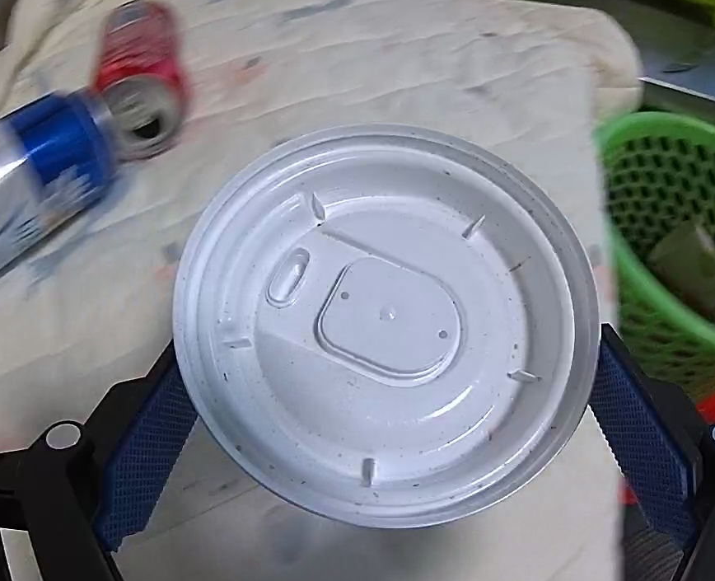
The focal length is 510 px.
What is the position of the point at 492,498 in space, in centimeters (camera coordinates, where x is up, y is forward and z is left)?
(-4.5, 10.0, -2.7)

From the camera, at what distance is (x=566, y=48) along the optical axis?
0.38m

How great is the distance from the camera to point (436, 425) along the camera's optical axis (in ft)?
0.36

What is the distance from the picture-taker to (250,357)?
112 millimetres

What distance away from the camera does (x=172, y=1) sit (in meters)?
0.41

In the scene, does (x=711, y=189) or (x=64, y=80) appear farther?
(x=711, y=189)

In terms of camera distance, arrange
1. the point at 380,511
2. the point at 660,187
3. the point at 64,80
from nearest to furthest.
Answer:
the point at 380,511, the point at 64,80, the point at 660,187

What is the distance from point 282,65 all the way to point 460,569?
0.33m

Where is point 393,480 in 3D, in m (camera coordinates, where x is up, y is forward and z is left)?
(-0.041, 0.104, -0.007)

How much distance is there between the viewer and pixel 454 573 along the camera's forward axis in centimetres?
16.5

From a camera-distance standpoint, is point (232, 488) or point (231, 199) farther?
point (232, 488)

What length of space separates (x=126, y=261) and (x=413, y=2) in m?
0.35

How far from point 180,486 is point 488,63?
35.2 cm

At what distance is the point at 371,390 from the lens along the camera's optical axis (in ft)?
0.37

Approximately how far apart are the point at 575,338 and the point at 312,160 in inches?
2.92

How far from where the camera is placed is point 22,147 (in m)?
0.20

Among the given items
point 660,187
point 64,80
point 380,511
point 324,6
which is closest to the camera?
point 380,511

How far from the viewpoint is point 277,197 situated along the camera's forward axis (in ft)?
0.39

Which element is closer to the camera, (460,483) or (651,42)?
(460,483)

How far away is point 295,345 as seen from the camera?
4.51 inches

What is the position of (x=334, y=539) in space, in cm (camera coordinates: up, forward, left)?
(-9.3, 17.2, 1.0)

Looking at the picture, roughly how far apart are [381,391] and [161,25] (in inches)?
10.91

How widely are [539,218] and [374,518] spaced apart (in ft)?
0.26
